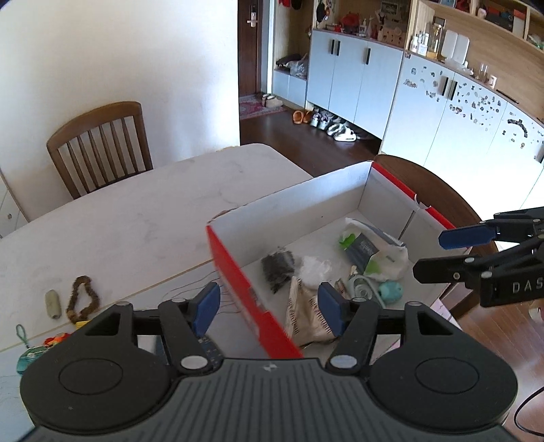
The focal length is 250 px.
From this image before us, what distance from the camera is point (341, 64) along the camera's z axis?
5.994ft

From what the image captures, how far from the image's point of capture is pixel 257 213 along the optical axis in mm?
310

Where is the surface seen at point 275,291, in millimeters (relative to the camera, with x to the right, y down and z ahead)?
(8, 85, 332)

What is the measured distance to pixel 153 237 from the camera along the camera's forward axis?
39.5 cm

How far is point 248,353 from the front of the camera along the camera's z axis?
278 millimetres

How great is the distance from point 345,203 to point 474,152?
1530mm

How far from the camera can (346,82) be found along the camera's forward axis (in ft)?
6.175

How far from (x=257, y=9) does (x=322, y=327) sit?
3138mm

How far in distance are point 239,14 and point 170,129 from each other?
81.01 inches

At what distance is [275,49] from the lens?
241.0cm

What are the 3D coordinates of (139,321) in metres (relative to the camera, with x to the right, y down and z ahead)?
(-0.050, 0.037, 0.085)

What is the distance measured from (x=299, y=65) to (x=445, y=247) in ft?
8.803

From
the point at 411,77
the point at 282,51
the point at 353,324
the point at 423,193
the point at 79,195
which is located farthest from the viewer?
the point at 282,51

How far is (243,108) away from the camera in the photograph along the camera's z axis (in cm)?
259.3

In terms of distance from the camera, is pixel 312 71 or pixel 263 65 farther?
pixel 263 65

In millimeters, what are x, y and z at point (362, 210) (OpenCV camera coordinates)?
(169, -29, 441)

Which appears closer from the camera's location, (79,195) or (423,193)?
(423,193)

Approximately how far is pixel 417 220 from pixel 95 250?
526 mm

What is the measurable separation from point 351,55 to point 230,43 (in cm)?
125.0

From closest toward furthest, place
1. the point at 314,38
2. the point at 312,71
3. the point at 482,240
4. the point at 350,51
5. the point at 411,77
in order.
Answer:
the point at 482,240, the point at 411,77, the point at 350,51, the point at 314,38, the point at 312,71

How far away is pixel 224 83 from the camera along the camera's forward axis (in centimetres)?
112.0

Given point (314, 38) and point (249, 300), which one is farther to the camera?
point (314, 38)

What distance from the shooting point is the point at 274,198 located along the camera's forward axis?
31.2 cm
